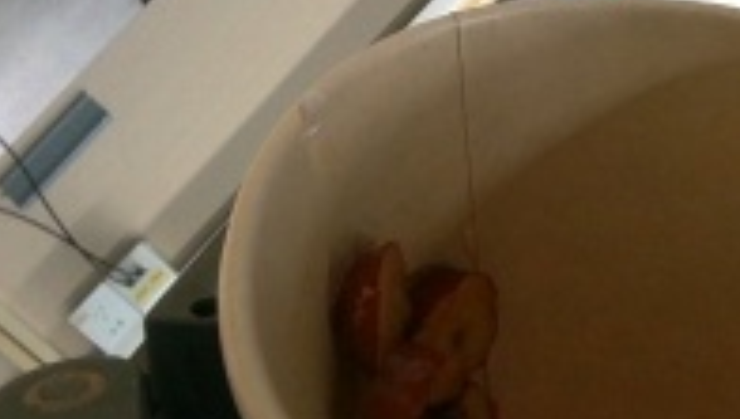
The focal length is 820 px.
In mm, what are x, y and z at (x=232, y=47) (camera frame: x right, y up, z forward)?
(-227, 278, 1453)

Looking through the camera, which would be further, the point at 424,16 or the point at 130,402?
the point at 424,16

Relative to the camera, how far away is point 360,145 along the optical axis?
9.3 centimetres

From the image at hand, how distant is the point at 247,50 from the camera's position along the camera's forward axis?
1.450 meters

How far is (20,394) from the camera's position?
0.073 m

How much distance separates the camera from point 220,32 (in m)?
1.454

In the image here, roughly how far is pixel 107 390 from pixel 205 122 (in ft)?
4.654

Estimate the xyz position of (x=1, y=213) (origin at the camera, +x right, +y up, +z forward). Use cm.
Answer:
(-60.0, -0.3, 150.3)

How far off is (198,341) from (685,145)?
0.069 metres

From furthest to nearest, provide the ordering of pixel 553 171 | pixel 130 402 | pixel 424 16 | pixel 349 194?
1. pixel 424 16
2. pixel 553 171
3. pixel 349 194
4. pixel 130 402

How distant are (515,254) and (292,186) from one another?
54mm

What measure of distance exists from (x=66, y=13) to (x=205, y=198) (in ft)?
2.537

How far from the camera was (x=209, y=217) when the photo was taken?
146.3 centimetres

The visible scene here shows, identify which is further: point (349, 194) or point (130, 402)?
point (349, 194)

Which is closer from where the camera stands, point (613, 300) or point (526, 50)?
point (526, 50)

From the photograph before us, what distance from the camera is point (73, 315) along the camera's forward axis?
1.492m

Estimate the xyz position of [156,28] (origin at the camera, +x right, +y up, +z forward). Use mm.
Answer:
(-352, 309, 1466)

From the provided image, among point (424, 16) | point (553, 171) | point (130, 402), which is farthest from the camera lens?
point (424, 16)

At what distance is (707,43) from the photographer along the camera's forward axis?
9.4 centimetres

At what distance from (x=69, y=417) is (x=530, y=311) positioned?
0.083 metres

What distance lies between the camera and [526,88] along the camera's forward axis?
103 mm

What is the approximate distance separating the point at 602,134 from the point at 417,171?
28mm

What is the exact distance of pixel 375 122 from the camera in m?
0.093
